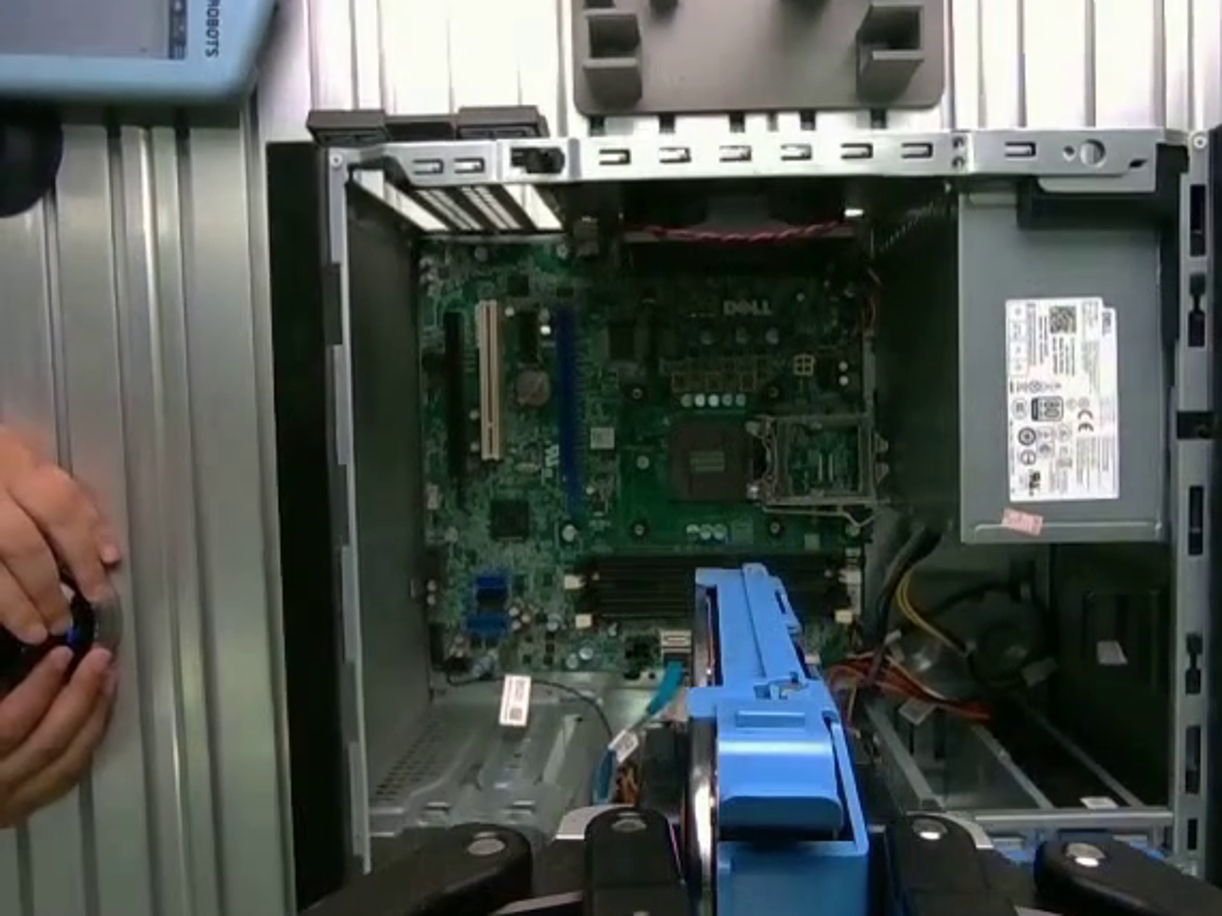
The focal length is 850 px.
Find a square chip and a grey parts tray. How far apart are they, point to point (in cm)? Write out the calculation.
Square chip: at (510, 516), depth ≈ 46.8 cm
Grey parts tray: at (707, 13), depth ≈ 47.1 cm
Difference across the image ≈ 30.1 cm
Depth difference = 47.1 - 46.8 = 0.3 cm
Total distance = sqrt(difference across the image^2 + depth difference^2) = sqrt(30.1^2 + 0.3^2) = 30.1 cm
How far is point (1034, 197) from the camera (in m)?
0.310
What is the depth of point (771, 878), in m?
0.116
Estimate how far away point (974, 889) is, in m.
0.100
